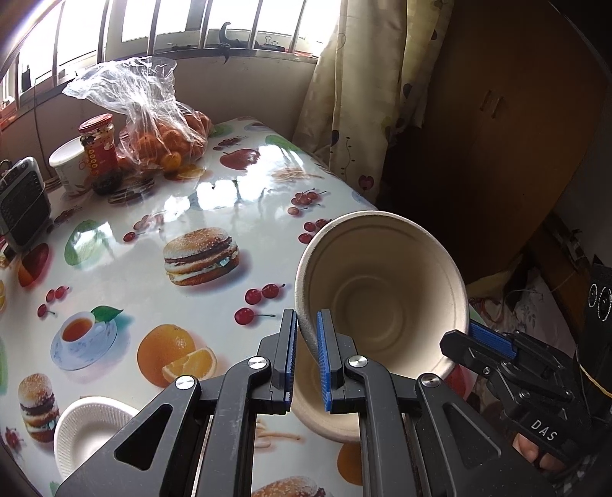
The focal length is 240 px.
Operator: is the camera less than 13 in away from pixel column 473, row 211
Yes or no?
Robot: No
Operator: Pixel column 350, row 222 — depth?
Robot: Roughly 162 mm from the viewpoint.
